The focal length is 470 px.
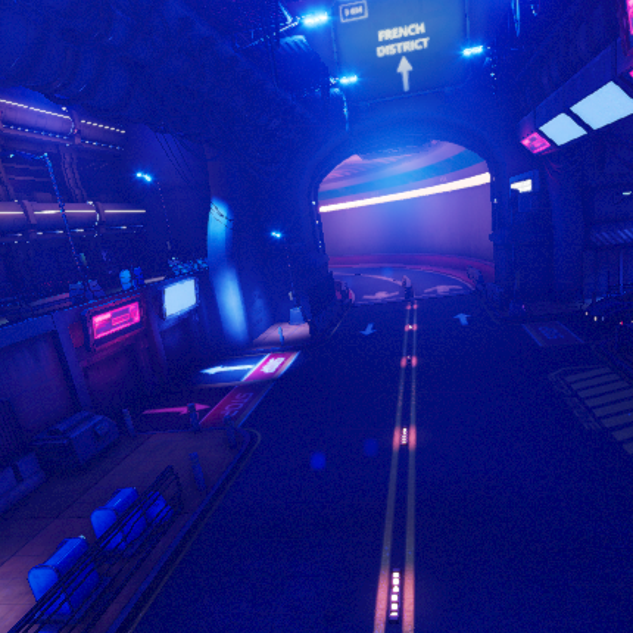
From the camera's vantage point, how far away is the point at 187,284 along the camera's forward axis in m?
25.0

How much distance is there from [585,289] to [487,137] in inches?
432

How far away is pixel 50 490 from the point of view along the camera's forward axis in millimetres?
14039

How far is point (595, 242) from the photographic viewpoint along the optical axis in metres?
26.5

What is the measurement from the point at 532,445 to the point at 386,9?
2601 centimetres

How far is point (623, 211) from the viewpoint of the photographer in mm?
26049

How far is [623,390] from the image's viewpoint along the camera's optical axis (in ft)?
47.5

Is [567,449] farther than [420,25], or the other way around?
[420,25]

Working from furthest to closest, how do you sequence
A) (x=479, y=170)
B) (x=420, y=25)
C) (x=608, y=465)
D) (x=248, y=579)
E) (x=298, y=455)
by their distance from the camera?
1. (x=479, y=170)
2. (x=420, y=25)
3. (x=298, y=455)
4. (x=608, y=465)
5. (x=248, y=579)

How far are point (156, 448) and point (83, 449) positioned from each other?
2103 millimetres

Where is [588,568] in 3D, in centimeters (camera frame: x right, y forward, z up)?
(490, 777, -457)

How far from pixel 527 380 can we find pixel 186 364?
17.5 metres

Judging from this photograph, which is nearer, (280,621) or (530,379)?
(280,621)

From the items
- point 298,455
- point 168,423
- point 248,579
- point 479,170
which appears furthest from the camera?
point 479,170

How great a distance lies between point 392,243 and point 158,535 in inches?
2097

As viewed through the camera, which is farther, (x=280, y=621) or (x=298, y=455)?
(x=298, y=455)

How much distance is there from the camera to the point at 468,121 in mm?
28635

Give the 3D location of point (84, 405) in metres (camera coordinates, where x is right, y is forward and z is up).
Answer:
(-8.11, 17.22, -3.22)

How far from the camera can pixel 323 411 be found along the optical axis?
17.0 metres

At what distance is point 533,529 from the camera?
9.02 m

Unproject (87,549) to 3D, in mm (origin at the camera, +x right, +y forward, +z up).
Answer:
(-4150, 8682, -4288)

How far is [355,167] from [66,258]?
36754 millimetres

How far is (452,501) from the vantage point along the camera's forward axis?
10.4 m
